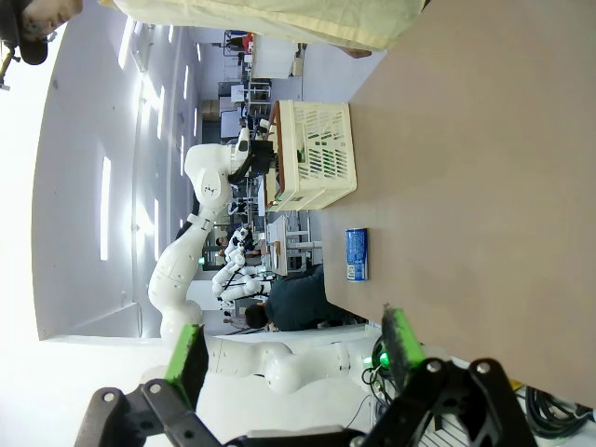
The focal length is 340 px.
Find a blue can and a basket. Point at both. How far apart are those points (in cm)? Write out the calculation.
Blue can: pixel (357, 237), depth: about 81.1 cm
Basket: pixel (309, 134), depth: about 85.4 cm
Difference across the image: about 29.0 cm
Depth difference = 85.4 - 81.1 = 4.3 cm
Straight-line distance = sqrt(difference across the image^2 + depth difference^2) = sqrt(29.0^2 + 4.3^2) = 29.3 cm
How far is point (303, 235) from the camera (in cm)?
421.9
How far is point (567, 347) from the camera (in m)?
0.267
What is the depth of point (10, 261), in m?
1.662
